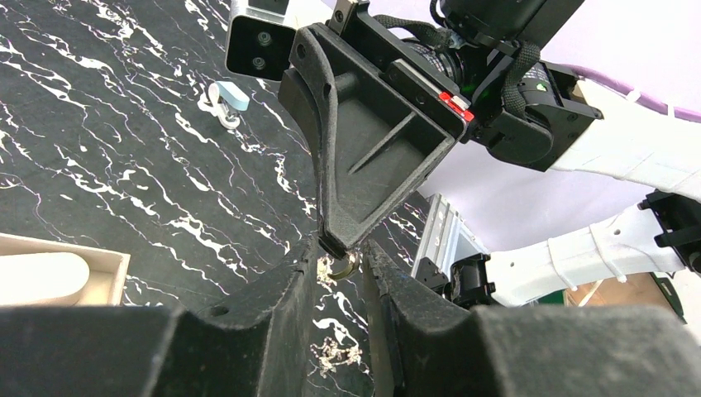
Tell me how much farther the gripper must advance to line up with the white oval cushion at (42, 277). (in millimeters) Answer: Looks like 30 mm.
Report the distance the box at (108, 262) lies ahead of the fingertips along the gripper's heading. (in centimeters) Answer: Close to 5.4 cm.
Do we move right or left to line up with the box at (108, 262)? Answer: I'd say left.
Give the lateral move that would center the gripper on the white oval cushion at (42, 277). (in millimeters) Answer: Roughly 199 mm left.
